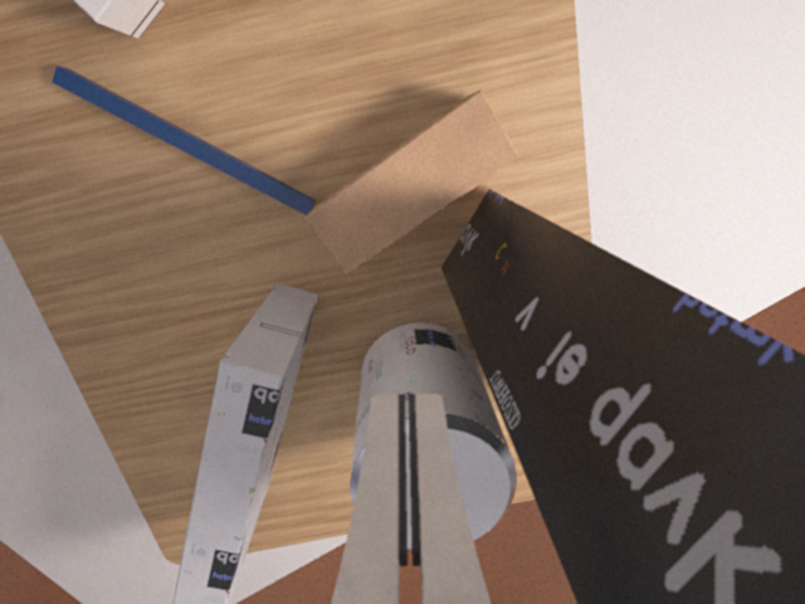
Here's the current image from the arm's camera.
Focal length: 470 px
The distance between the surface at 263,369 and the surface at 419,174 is 0.116m.
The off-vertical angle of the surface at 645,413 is 0°.
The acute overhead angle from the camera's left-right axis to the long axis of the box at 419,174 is 34°.
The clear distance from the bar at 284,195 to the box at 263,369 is 0.046m.
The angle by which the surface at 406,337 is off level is 90°.
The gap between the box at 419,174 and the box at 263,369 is 0.032m.
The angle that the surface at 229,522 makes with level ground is 0°.
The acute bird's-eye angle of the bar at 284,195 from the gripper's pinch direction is 30°.
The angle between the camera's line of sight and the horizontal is 70°.
